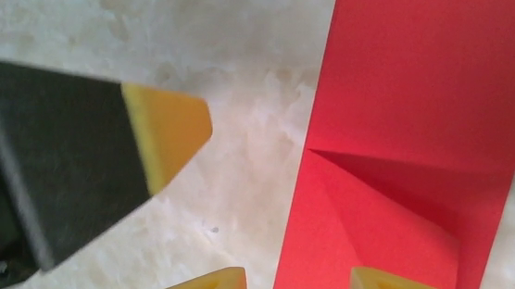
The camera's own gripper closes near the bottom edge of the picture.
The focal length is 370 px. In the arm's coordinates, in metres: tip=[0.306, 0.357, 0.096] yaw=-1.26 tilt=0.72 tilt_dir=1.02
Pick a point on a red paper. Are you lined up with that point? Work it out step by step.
Red paper: pixel (439, 43)
Going straight down, the gripper lands at: (388, 234)
Offset right in the picture ≈ 0.025 m
Offset up in the picture ≈ 0.085 m
Picture right, in the arm's axes = (cos(yaw), sin(yaw)) = (cos(-1.26), sin(-1.26)) = (0.306, -0.952)
Picture up, in the arm's axes = (-sin(yaw), cos(yaw)) = (0.952, 0.306)
Move = offset right * picture right + offset up * picture up = 0.025 * (0.306, -0.952) + 0.085 * (0.952, 0.306) = (0.089, 0.002) m
Target = tip + move = (0.306, 0.357) + (0.089, 0.002) = (0.395, 0.359) m
Distance to move = sqrt(0.089^2 + 0.002^2) = 0.089 m
Lined up (within 0.02 m)? 0.089 >= 0.02, so no
